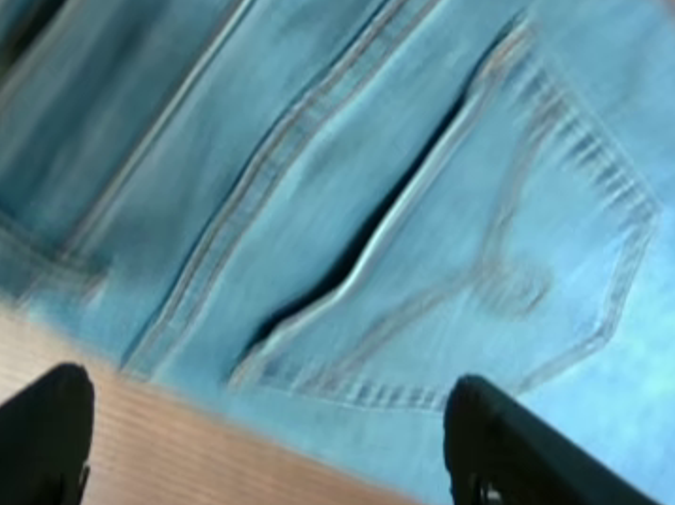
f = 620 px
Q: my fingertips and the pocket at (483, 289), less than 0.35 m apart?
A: Yes
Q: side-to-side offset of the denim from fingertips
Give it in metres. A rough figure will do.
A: right by 0.04
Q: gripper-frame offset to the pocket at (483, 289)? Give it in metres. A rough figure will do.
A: right by 0.09 / down by 0.08 / forward by 0.13
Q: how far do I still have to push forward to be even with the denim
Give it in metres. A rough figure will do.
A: 0.13
